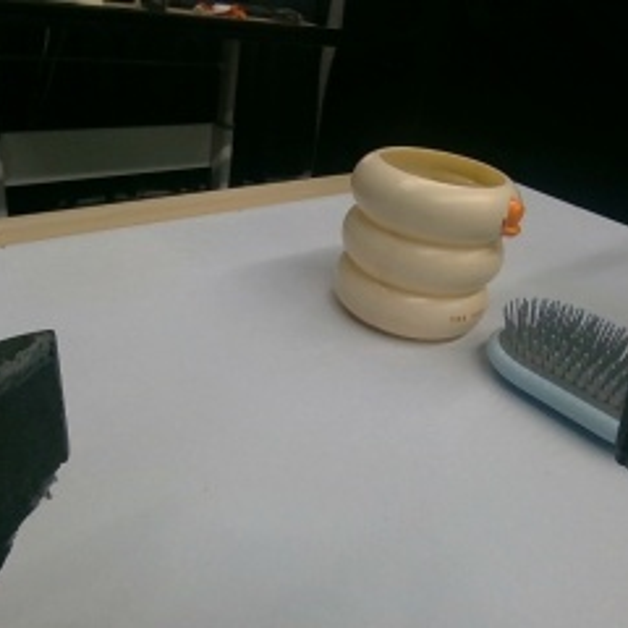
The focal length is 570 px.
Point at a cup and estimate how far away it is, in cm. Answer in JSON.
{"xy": [422, 242], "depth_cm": 32.4}
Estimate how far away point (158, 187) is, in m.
1.992
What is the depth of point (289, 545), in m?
0.220
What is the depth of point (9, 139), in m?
1.536
